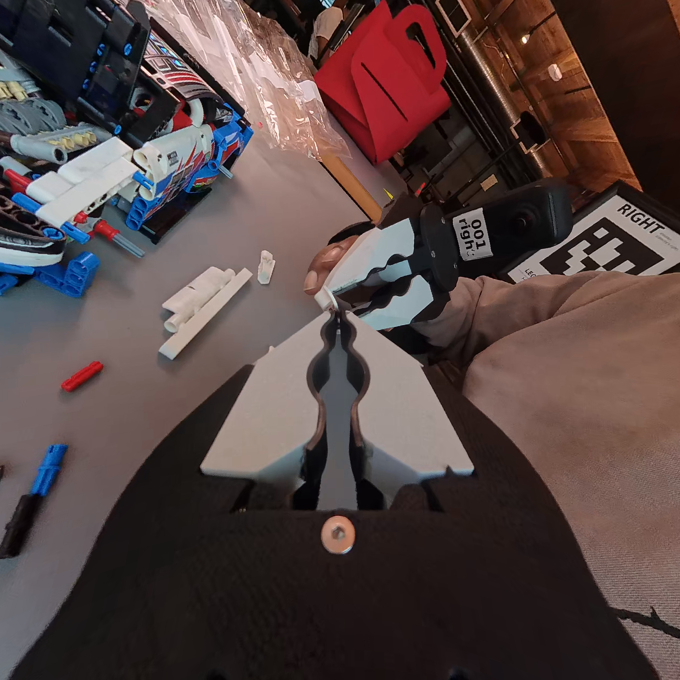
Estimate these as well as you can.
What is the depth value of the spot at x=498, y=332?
38.5 centimeters
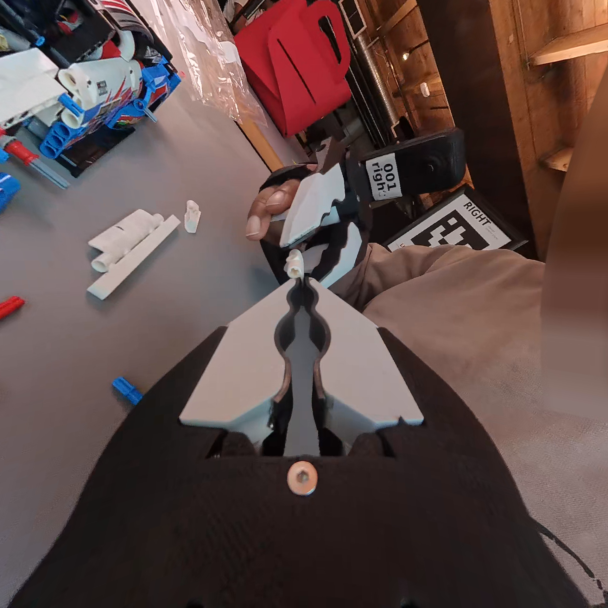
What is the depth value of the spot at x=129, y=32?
16.4 centimeters
